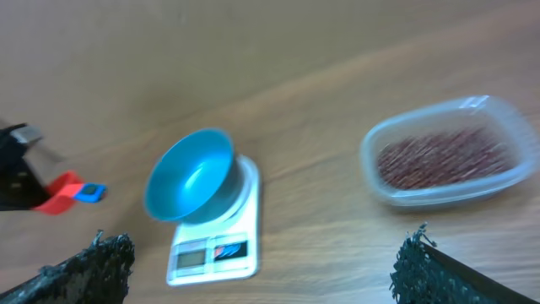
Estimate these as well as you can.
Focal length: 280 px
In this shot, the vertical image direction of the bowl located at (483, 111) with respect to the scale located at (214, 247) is up.
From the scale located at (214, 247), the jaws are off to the right as seen in the photo.
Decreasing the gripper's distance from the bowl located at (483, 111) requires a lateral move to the right.
